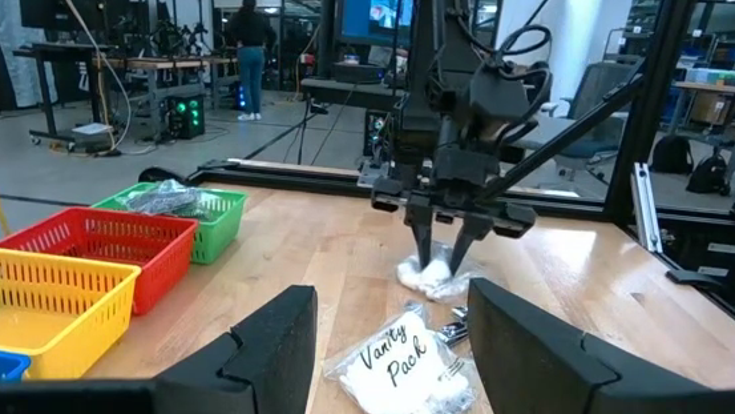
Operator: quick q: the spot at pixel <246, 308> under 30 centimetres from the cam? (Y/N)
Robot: N
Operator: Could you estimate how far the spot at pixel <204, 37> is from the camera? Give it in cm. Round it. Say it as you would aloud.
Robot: four hundred eighty-six centimetres
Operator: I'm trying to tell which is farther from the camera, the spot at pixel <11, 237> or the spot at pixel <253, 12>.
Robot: the spot at pixel <253, 12>
